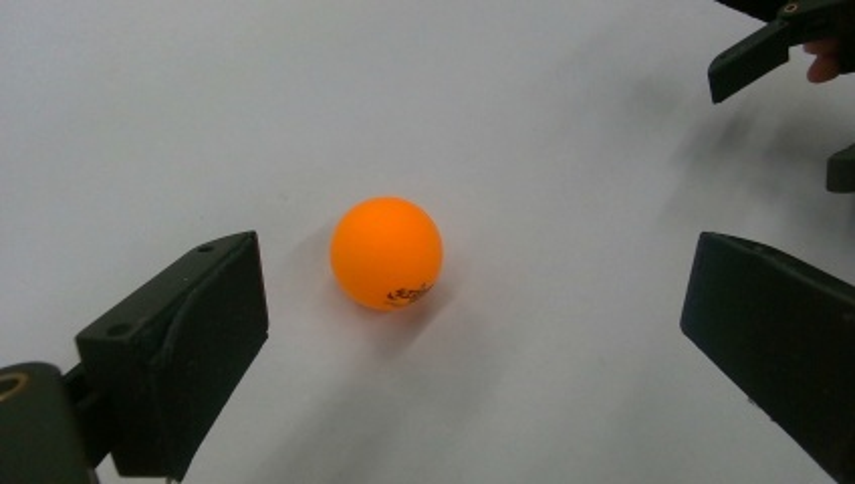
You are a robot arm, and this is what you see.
Quick check: width of the ball, in centimeters? A rough figure will do.
4 centimetres
Estimate the distance from the camera to the ball. Give it in centimeters. A rough figure will do.
14 centimetres
